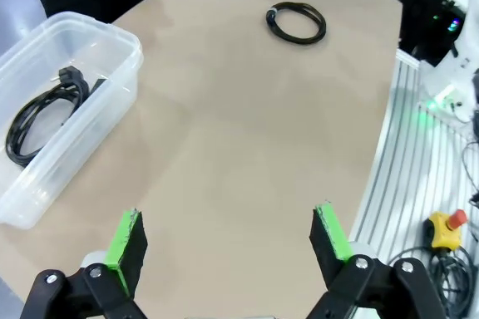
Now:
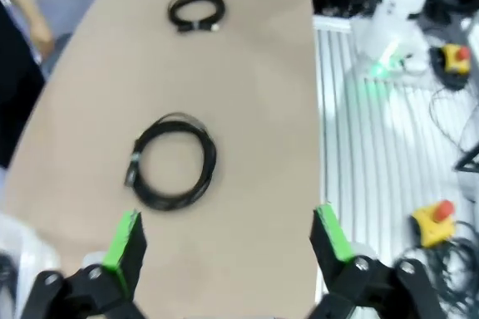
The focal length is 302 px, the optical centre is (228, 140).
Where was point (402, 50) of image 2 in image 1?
[455, 96]
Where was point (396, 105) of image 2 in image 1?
[437, 137]
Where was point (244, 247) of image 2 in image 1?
[308, 157]
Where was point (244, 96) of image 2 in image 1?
[336, 60]
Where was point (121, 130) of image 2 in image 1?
[231, 39]
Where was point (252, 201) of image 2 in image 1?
[324, 127]
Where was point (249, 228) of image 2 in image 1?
[317, 144]
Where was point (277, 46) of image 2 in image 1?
[368, 41]
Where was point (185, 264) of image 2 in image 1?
[254, 149]
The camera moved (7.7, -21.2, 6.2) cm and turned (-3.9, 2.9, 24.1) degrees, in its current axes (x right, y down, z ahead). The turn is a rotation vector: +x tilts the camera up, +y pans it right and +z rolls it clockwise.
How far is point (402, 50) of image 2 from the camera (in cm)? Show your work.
Match in image 1: (455, 96)
Lens distortion: too large to triangulate
Depth ≈ 67.7 cm
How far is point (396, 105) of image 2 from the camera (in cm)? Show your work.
Match in image 1: (437, 137)
Lens distortion: too large to triangulate
Depth ≈ 68.9 cm
